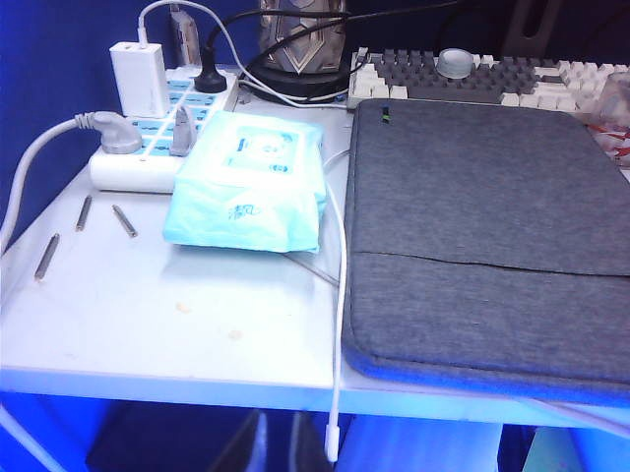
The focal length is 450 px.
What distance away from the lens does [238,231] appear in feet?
1.066

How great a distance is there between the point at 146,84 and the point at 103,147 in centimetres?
9.3

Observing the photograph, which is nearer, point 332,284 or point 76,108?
point 332,284

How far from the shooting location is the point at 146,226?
0.383 m

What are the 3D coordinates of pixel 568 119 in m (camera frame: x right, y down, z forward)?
(0.295, -0.142, 0.540)

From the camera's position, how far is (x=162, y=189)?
0.410 meters

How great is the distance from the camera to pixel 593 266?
0.339 metres

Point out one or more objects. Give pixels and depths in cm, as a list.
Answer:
- pale blue wipes packet (248,183): 34.8 cm
- gray bag (482,237): 36.2 cm
- power strip (149,147): 42.6 cm

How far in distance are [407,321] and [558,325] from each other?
0.321 feet

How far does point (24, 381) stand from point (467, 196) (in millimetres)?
363

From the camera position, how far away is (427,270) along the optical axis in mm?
321

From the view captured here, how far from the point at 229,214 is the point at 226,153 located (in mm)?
80

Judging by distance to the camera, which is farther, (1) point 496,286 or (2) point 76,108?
(2) point 76,108

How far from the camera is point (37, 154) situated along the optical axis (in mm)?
378

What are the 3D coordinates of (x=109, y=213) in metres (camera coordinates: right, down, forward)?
(-0.188, -0.020, 0.394)

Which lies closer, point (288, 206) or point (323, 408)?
point (323, 408)

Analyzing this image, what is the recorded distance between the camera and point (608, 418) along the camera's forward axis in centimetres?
25.9

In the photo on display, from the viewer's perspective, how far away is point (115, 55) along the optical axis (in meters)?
0.438
